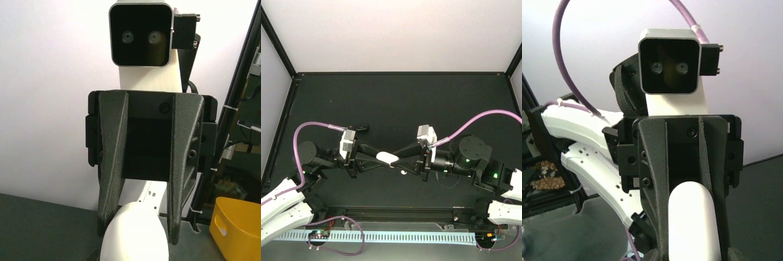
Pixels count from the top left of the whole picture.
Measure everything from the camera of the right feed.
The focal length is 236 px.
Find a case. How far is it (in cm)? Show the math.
Pixel: (692, 228)
Opposite edges: (668, 221), (716, 221)
Size in the image = 716 - 668 = 48 px
Real size ~ 2.2 cm
Depth = focal length * real size / size in the image = 236 * 2.2 / 48 = 10.8 cm
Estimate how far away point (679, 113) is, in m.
0.191
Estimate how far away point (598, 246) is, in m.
0.578
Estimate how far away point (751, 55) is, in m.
0.676
